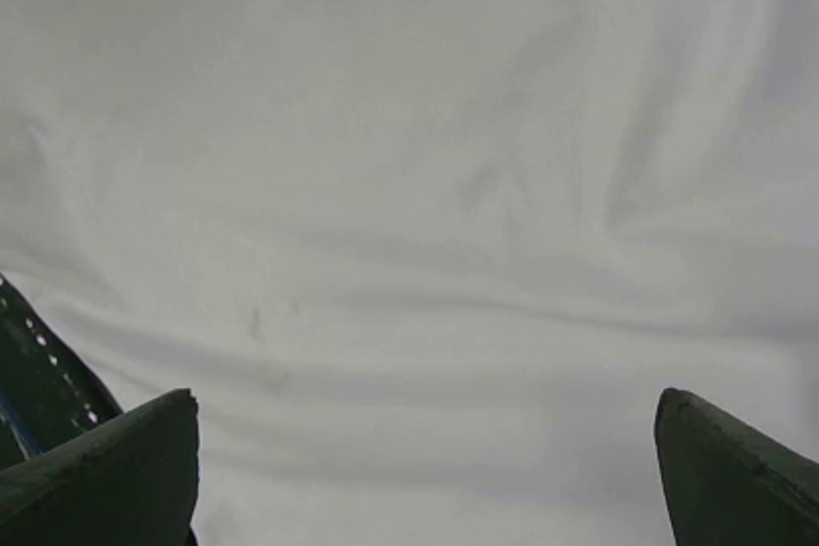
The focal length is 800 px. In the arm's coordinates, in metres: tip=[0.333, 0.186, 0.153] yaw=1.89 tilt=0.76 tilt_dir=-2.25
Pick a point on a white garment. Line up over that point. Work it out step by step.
White garment: pixel (435, 142)
Spot straight below the gripper: (631, 270)
Error right in the picture ≈ -0.073 m
Error up in the picture ≈ 0.040 m
Picture right, in the arm's axes = (cos(yaw), sin(yaw)) = (cos(1.89), sin(1.89)) = (-0.314, 0.949)
Picture up, in the arm's axes = (-sin(yaw), cos(yaw)) = (-0.949, -0.314)
Move = error right × picture right + error up × picture up = -0.073 × (-0.314, 0.949) + 0.040 × (-0.949, -0.314) = (-0.015, -0.082) m
New position = tip + move = (0.333, 0.186) + (-0.015, -0.082) = (0.318, 0.104) m
Length of the move = √((-0.015)² + (-0.082)²) = 0.083 m
Lined up before moving (within 0.02 m)? 0.083 ≥ 0.02, so no
